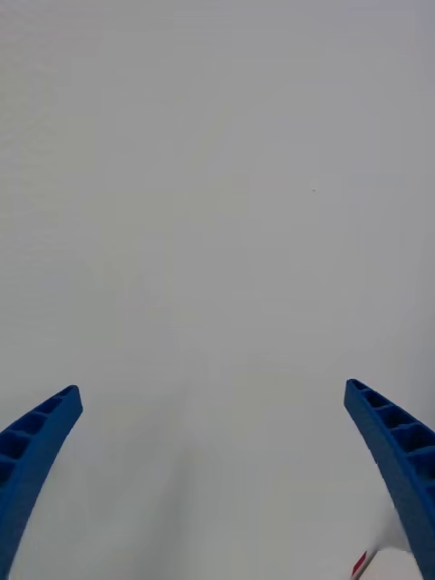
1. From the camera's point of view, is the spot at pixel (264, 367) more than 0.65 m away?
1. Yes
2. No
2
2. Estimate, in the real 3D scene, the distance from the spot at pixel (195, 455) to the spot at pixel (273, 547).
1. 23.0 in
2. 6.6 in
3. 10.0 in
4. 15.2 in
2
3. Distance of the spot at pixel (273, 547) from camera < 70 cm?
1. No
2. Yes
2
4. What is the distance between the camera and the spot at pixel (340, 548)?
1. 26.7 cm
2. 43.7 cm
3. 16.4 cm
2
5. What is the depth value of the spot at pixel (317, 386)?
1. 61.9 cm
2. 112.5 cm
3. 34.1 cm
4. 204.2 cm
3
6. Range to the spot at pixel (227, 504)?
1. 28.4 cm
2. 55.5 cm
1
